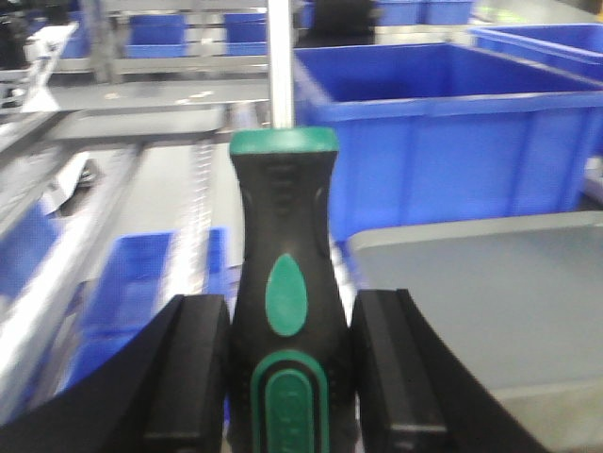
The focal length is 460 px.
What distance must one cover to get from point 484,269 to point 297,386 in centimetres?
45.9

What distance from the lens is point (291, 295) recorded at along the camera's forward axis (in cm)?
9.8

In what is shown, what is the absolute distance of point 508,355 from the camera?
390mm

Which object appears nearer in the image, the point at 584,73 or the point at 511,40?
the point at 584,73

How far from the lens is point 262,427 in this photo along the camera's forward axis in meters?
0.10

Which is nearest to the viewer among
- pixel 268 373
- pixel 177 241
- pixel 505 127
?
pixel 268 373

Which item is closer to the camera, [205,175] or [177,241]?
[177,241]

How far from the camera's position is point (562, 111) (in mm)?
525

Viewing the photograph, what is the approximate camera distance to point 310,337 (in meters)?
0.10

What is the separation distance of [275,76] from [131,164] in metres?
0.83

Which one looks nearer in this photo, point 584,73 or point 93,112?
point 584,73

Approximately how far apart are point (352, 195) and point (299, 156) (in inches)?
17.80

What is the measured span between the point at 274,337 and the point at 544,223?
1.880ft

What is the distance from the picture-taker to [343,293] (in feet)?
1.54

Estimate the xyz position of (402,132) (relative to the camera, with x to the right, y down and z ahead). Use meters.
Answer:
(0.122, -0.083, 0.514)

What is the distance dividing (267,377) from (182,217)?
22.93 inches

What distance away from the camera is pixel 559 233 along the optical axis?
1.848ft

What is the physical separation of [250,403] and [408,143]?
18.16 inches

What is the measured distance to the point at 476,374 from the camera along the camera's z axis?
37.3 centimetres

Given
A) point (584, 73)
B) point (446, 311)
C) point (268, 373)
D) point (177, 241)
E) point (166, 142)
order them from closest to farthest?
point (268, 373), point (446, 311), point (177, 241), point (584, 73), point (166, 142)

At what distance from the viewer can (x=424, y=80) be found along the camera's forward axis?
37.28 inches

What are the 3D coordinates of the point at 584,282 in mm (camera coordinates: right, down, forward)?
(298, 76, 475)

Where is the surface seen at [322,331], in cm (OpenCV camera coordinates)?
(0.6, 2.6, 9.8)
